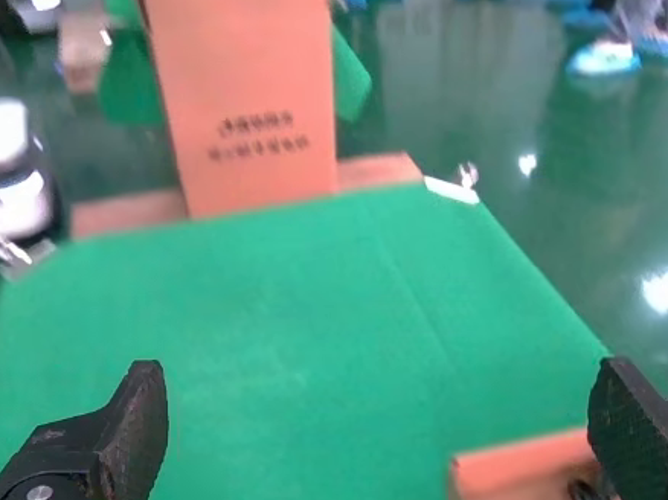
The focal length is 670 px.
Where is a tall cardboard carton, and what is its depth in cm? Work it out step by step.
Pixel: (247, 87)
Edge pixels: (162, 96), (332, 86)
Size in the image = sqrt((332 - 162)**2 + (96 - 86)**2) = 170 px
Real size ~ 41.3 cm
Distance from the camera = focal length * real size / size in the image = 670 * 41.3 / 170 = 162.8 cm
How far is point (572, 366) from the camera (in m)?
0.638
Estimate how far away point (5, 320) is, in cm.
72.7
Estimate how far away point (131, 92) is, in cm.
193.9
